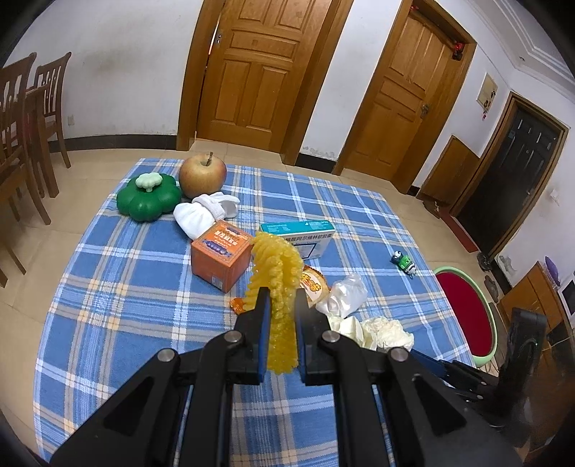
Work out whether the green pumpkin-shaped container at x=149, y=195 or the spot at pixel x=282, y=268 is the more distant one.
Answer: green pumpkin-shaped container at x=149, y=195
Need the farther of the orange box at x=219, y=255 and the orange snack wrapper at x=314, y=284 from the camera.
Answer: orange snack wrapper
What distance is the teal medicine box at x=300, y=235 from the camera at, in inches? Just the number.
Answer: 9.3
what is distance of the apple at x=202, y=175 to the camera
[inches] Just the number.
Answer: 10.6
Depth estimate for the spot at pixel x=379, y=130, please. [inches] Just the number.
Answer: 72.2
